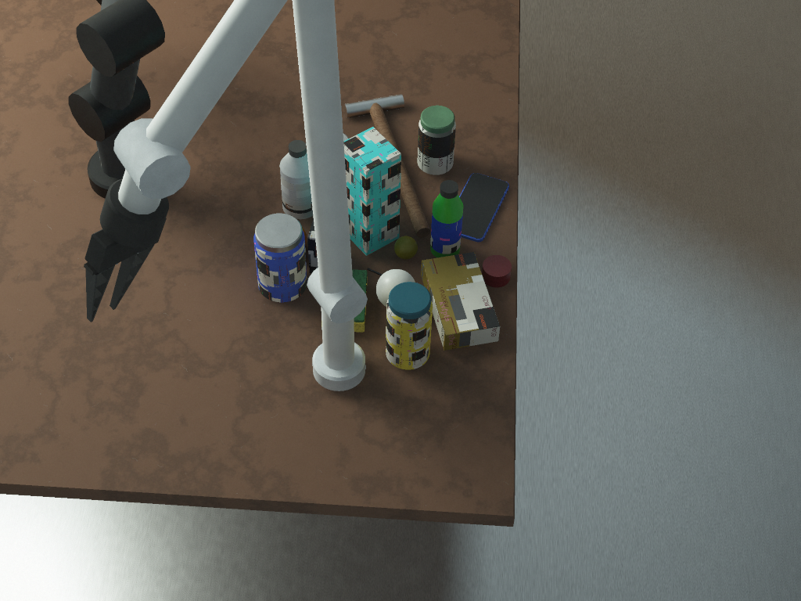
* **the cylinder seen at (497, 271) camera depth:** 8 feet
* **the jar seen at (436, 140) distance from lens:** 8 feet
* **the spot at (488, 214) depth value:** 8 feet
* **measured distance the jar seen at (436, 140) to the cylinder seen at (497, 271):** 1 foot
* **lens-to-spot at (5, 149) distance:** 8 feet
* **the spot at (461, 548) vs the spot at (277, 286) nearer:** the spot at (277, 286)
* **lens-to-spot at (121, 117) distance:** 8 feet
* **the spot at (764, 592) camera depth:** 10 feet
